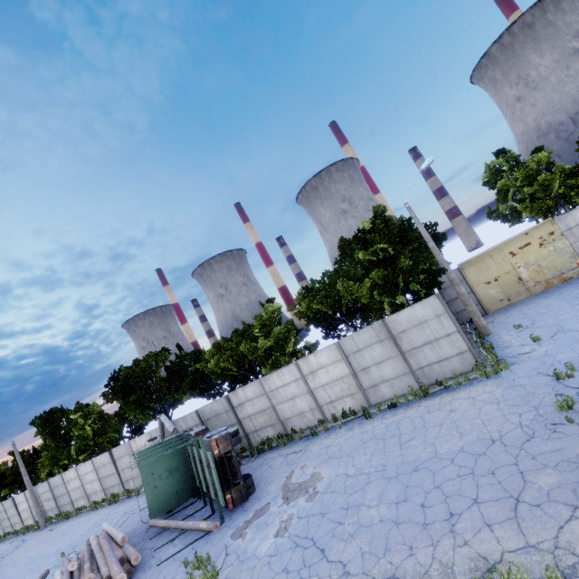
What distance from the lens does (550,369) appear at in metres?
9.98

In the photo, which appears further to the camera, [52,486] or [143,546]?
[52,486]

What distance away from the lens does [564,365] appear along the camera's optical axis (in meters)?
9.49

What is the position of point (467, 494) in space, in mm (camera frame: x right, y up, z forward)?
(4294, -4949, 6992)

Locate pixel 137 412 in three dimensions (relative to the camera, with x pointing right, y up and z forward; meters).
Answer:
(-14.18, -11.40, 26.92)

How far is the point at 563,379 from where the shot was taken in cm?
908

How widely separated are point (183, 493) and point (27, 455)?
28107mm

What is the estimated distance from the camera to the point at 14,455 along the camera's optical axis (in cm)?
3114

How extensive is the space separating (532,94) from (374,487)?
327 feet

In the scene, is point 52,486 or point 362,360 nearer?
point 362,360

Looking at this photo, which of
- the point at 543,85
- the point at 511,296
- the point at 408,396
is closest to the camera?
the point at 408,396

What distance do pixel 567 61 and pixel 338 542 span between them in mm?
102614

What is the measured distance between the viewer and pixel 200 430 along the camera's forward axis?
15305 mm

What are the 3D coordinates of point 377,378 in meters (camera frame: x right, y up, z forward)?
(4.52, -4.57, 14.84)

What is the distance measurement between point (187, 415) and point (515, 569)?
19.1m

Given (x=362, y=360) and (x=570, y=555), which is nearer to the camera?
(x=570, y=555)

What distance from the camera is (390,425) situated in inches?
477

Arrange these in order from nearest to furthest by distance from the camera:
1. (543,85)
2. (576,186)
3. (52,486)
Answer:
(576,186) < (52,486) < (543,85)

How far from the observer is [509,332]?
1498 cm

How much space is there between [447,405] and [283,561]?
7.73m

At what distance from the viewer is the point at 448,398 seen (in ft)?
38.7

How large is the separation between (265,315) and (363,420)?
364 inches

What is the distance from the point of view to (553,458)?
22.1 feet
